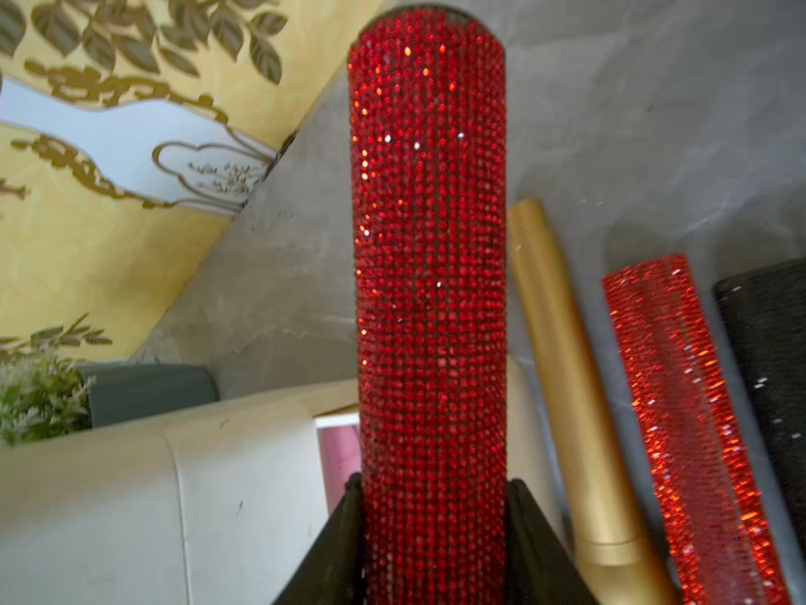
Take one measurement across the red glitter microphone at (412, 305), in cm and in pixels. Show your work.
Real span: about 3.2 cm
Edge pixels: (356, 305), (505, 305)
Apparent span = 505 - 356 = 149 px
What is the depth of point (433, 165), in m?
0.066
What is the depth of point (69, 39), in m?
0.256
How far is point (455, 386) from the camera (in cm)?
6.6
